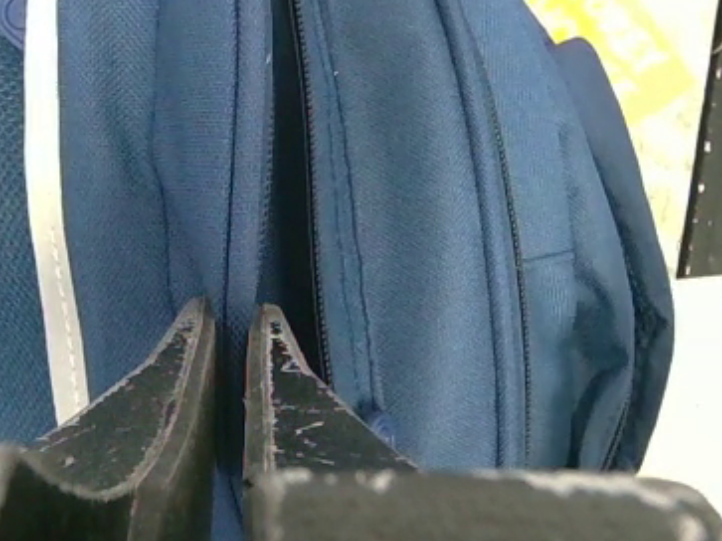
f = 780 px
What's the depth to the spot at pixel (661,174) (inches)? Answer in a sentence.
The photo places the spot at pixel (661,174) at a depth of 16 inches.

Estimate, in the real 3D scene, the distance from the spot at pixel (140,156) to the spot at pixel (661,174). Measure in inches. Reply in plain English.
Straight-line distance, the spot at pixel (140,156) to the spot at pixel (661,174): 12 inches.

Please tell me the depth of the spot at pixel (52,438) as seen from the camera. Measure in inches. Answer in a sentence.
In this image, the depth of the spot at pixel (52,438) is roughly 3 inches.

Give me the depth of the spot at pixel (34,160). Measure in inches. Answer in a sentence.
Judging by eye, the spot at pixel (34,160) is 6 inches from the camera.

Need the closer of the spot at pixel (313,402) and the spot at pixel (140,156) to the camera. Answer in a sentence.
Measured from the camera, the closer of the spot at pixel (313,402) and the spot at pixel (140,156) is the spot at pixel (313,402).

